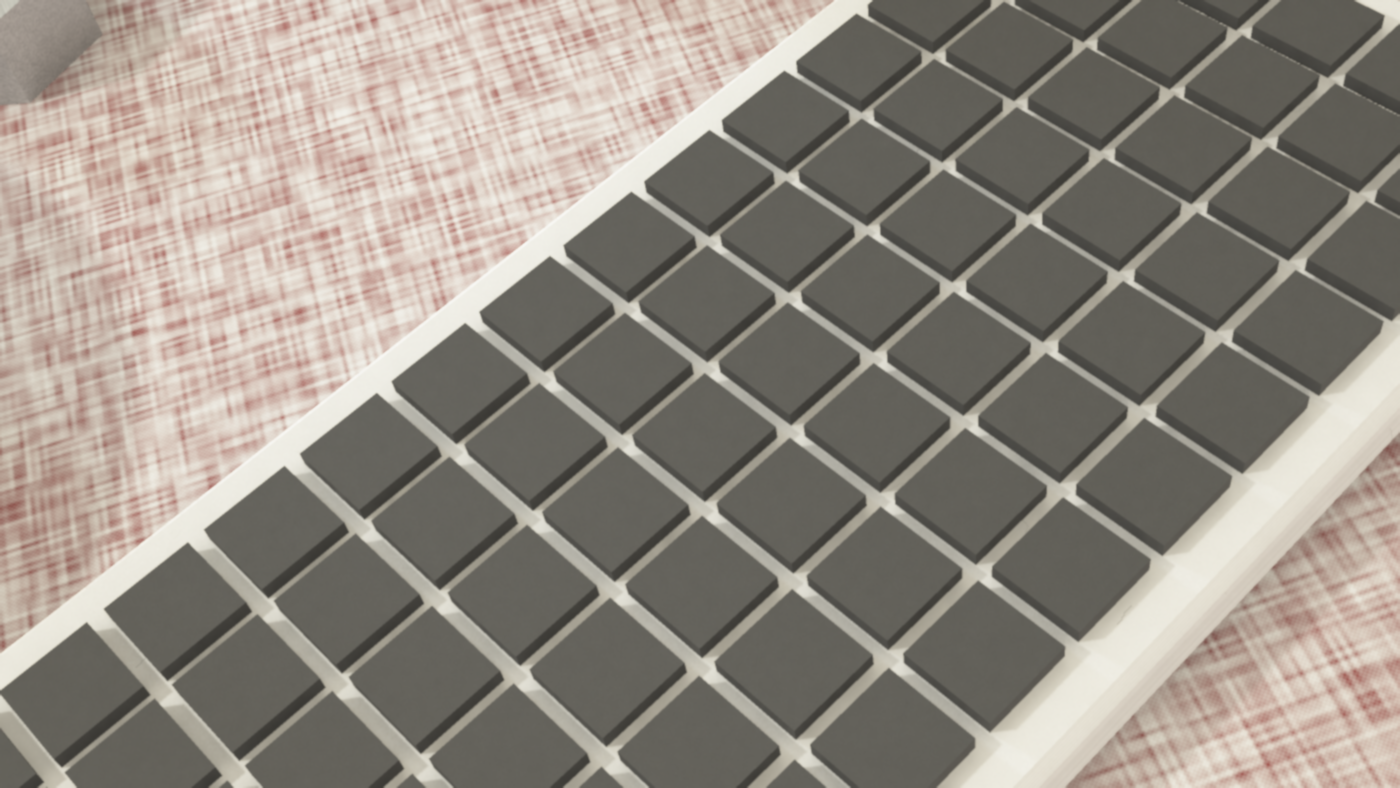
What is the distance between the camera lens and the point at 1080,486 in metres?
0.271

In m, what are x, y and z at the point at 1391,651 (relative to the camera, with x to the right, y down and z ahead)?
(0.101, 0.038, 0.268)

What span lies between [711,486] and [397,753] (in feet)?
0.201

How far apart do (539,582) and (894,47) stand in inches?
4.82

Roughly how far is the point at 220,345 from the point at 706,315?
0.093 metres

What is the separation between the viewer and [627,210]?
315mm

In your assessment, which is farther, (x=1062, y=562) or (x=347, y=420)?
(x=347, y=420)

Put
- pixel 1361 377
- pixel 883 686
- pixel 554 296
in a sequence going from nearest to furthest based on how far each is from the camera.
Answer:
pixel 883 686
pixel 1361 377
pixel 554 296

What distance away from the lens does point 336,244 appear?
34.2 centimetres

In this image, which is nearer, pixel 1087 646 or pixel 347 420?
pixel 1087 646

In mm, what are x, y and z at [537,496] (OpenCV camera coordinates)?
(-25, 16, 283)

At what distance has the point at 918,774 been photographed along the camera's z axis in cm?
24.8

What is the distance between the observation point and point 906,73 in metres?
0.329

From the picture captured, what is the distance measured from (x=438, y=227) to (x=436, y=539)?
0.268 ft

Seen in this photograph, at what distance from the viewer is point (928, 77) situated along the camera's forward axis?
1.066 ft

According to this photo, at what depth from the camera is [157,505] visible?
1.021 feet

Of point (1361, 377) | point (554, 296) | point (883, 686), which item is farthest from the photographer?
point (554, 296)

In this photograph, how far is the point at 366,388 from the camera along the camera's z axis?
0.993 ft

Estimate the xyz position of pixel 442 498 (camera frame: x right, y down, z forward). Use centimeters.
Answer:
(-4.0, 1.6, 28.4)

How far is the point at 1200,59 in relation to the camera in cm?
32.2

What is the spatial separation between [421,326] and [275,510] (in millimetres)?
42

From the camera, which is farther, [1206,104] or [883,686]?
[1206,104]

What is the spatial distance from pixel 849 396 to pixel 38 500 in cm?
14.1
